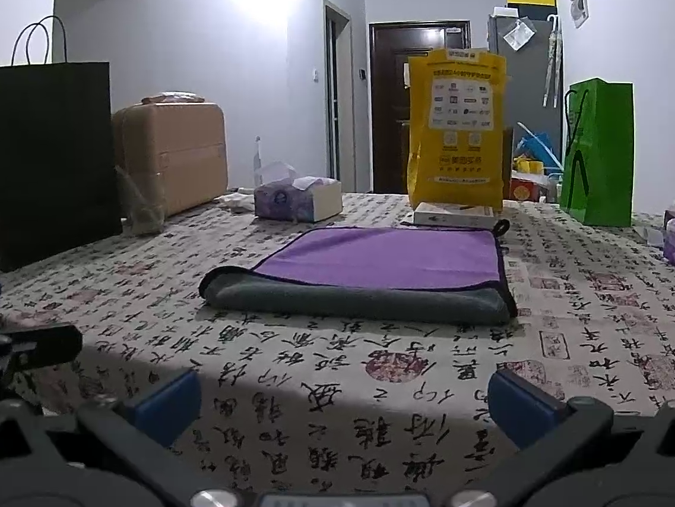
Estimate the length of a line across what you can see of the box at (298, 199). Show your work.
Actual size ≈ 16.2 cm
Edges: (254, 199), (342, 199)
Size in pixels = 342 − 254 = 88 px
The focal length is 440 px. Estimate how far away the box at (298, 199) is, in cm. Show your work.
Depth = focal length × actual size ÷ size in pixels = 440 × 16.2 ÷ 88 = 81.0 cm
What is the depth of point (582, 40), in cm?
208.1
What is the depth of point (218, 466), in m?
0.322
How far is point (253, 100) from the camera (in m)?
3.090
